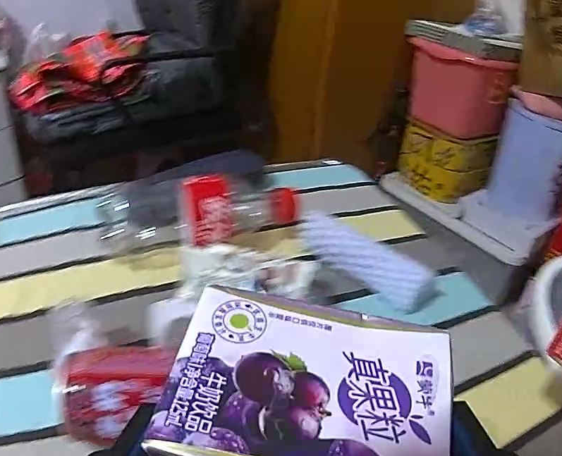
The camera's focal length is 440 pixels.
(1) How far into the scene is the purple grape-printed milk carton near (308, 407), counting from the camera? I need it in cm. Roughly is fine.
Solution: 9
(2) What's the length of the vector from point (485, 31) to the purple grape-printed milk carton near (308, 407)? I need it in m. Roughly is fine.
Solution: 1.12
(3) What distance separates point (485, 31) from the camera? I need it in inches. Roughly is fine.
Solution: 36
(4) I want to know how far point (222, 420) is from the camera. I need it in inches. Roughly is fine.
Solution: 3
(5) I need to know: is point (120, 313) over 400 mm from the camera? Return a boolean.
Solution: false
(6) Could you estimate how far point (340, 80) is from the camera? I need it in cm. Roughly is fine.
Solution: 91
